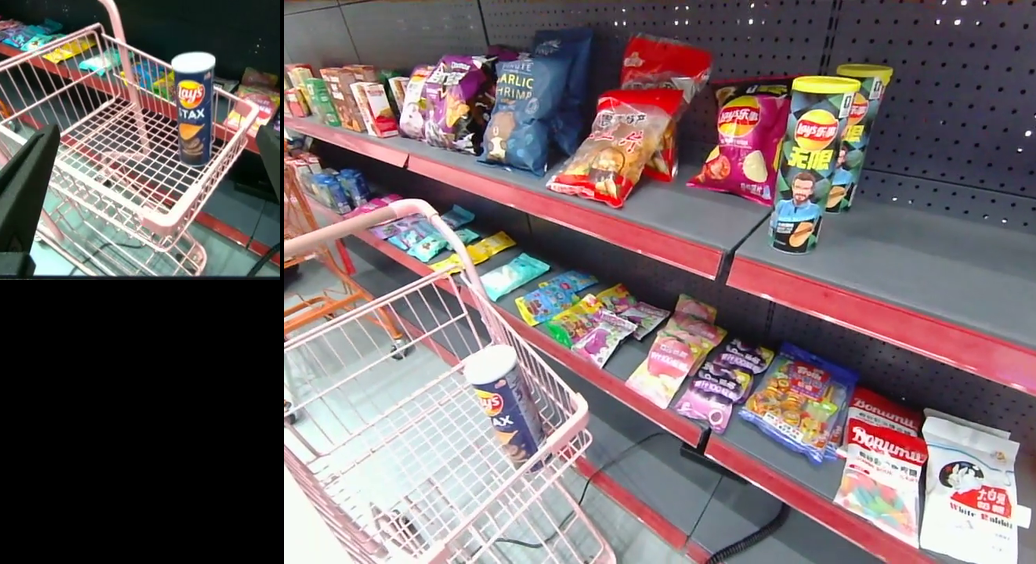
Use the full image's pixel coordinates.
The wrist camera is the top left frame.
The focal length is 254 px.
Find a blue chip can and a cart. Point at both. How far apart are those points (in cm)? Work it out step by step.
Blue chip can: at (193, 109), depth: about 41.4 cm
Cart: at (162, 221), depth: about 29.0 cm
Difference across the image: about 15.8 cm
Depth difference = 41.4 - 29.0 = 12.4 cm
Distance = sqrt(difference across the image^2 + depth difference^2) = sqrt(15.8^2 + 12.4^2) = 20.1 cm
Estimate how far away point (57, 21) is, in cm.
124.1
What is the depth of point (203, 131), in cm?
44.3
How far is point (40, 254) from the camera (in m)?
0.968
